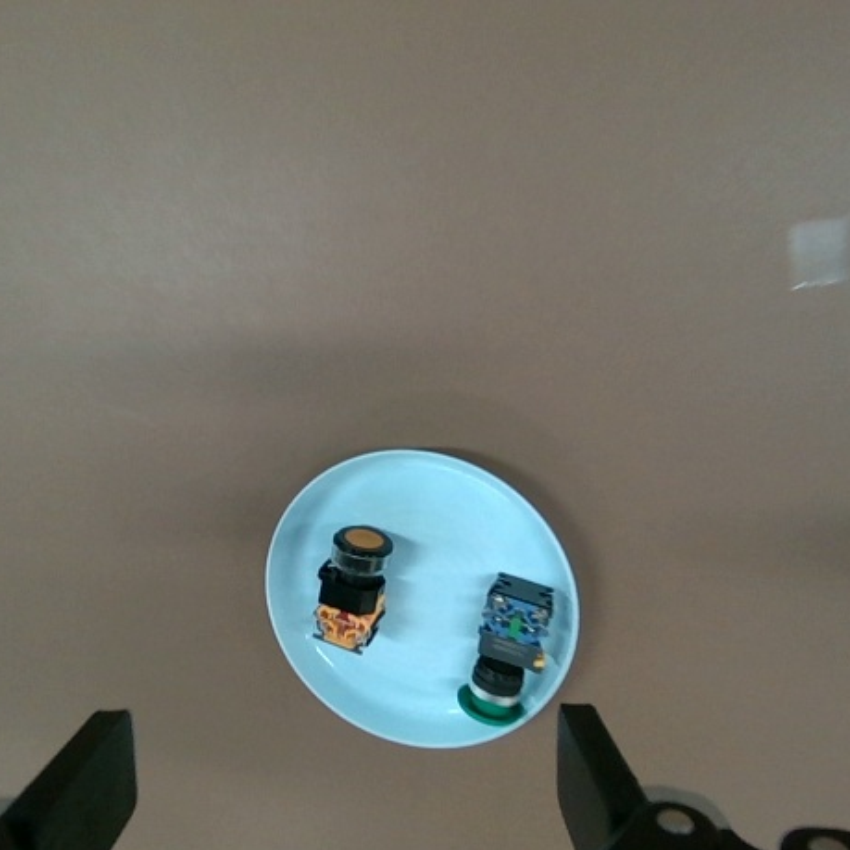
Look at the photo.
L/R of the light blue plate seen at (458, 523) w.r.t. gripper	right
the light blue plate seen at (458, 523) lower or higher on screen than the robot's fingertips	higher
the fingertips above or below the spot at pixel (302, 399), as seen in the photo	below
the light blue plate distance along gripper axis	24.9 cm
